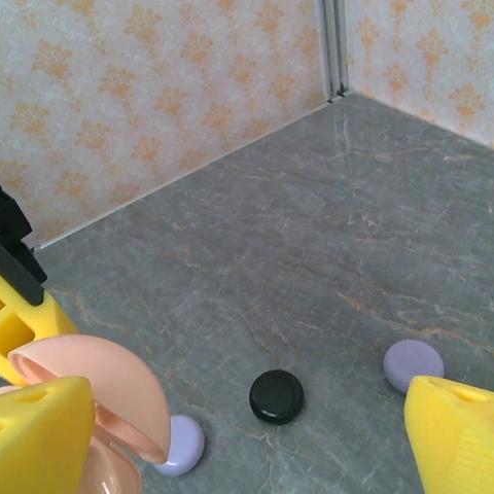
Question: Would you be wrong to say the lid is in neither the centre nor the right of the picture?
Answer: no

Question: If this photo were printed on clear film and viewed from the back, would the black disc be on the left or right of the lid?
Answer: left

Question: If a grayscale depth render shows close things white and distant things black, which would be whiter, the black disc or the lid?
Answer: the lid

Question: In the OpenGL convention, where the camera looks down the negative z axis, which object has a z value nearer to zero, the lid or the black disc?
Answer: the lid

